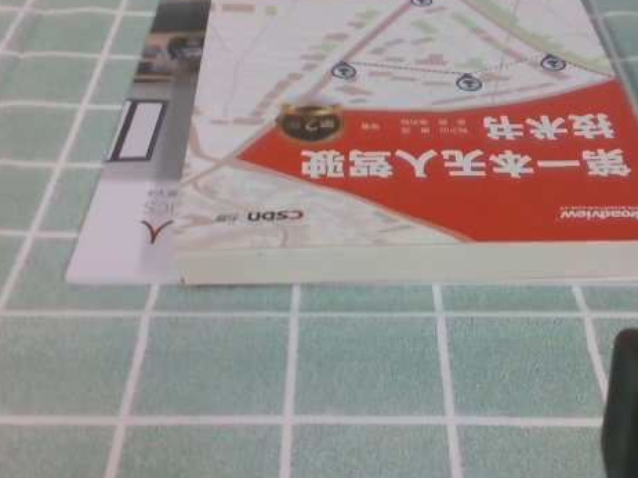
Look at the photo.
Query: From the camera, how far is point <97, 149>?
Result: 37.4 centimetres
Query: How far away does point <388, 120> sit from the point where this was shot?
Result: 34.3 centimetres
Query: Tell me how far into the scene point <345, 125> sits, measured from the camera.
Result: 34.3 centimetres
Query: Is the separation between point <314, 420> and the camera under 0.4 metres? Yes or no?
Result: yes
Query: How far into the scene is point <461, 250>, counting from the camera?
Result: 29.0 centimetres
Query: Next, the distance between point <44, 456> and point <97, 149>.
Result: 15.2 centimetres
